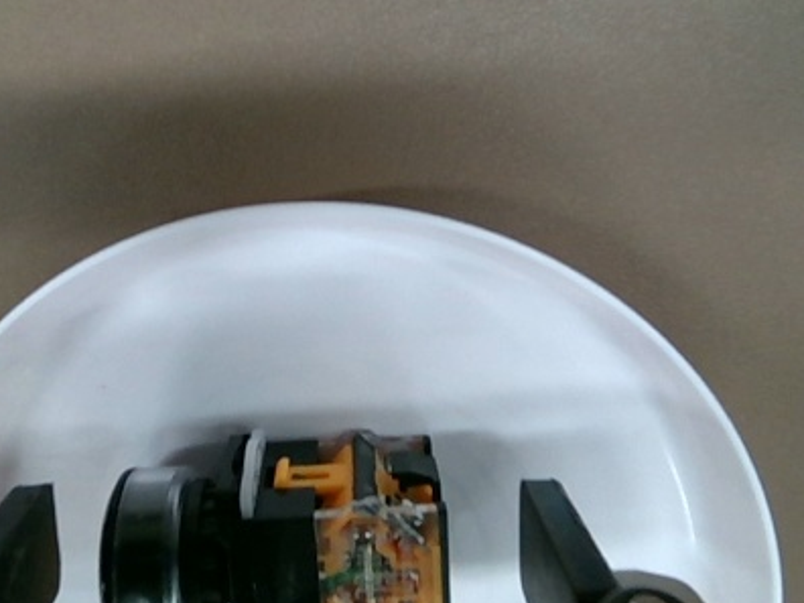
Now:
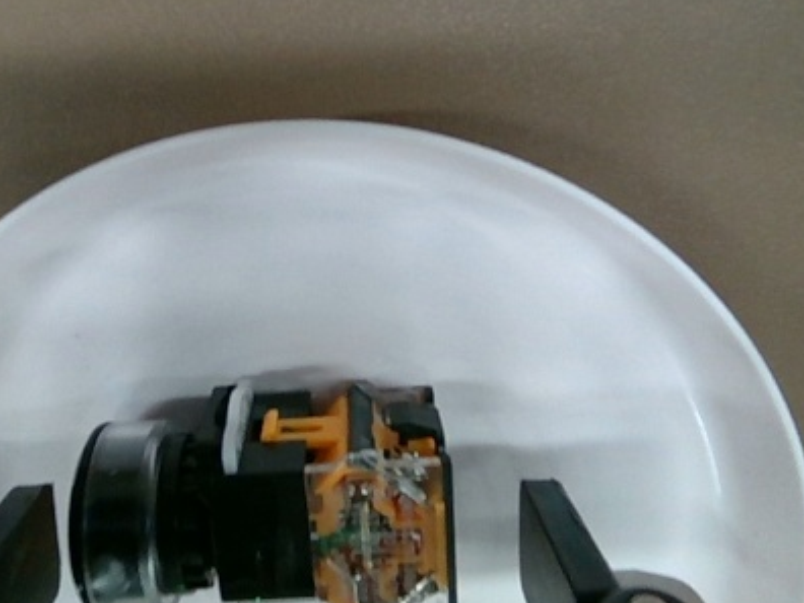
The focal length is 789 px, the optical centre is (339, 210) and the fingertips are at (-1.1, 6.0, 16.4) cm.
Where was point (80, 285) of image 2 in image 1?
[109, 339]
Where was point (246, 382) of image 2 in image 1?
[260, 432]
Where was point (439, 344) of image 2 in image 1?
[436, 395]
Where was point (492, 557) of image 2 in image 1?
[484, 594]
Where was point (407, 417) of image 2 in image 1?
[406, 465]
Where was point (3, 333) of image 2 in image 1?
[38, 384]
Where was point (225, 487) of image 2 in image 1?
[242, 530]
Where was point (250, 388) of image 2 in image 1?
[263, 437]
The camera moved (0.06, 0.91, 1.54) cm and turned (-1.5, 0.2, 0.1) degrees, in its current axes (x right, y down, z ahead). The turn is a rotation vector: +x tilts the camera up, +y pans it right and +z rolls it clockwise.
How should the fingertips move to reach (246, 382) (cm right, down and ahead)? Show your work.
In image 1: (260, 432)
Lens distortion: small
With the camera's turn undone = (260, 432) rotated by (1.5, -0.2, -0.1) degrees = (258, 410)
Parallax in y = 410 − 382 = 28 px
Pixels from centre = 410 − 210 = 200 px
Depth = (focal length × move down − pixels from centre × move ahead) / parallax = (789 × 0.91 − 200 × 1.54) / 28 = (717.99 − 308) / 28 = 409.99 / 28 = 14.6 cm
Right of the camera = (x − centre x) × depth / focal length = (246 − 339) × 14.6 / 789 = -1.7 cm
Down from the camera = (y − centre y) × depth / focal length = (382 − 210) × 14.6 / 789 = 3.2 cm
Offset = (right, down, depth) − fingertips = (-1.7, 3.2, 14.6) − (-1.1, 6.0, 16.4) = (-0.6, -2.8, -1.8) cm
Is that point where the fingertips would close? no
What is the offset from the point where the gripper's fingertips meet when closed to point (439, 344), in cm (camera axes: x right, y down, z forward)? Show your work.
In image 1: (436, 395)
Lens distortion: small
With the camera's turn undone = (436, 395) rotated by (1.5, -0.2, -0.1) degrees = (433, 373)
Parallax in y = 373 − 344 = 29 px
Pixels from centre = 373 − 210 = 163 px
Depth = (focal length × move down − pixels from centre × move ahead) / parallax = (789 × 0.91 − 163 × 1.54) / 29 = (717.99 − 251.02) / 29 = 466.97 / 29 = 16.1 cm
Right of the camera = (x − centre x) × depth / focal length = (439 − 339) × 16.1 / 789 = 2.0 cm
Down from the camera = (y − centre y) × depth / focal length = (344 − 210) × 16.1 / 789 = 2.7 cm
Offset = (right, down, depth) − fingertips = (2.0, 2.7, 16.1) − (-1.1, 6.0, 16.4) = (3.1, -3.3, -0.3) cm
Is that point where the fingertips would close? no
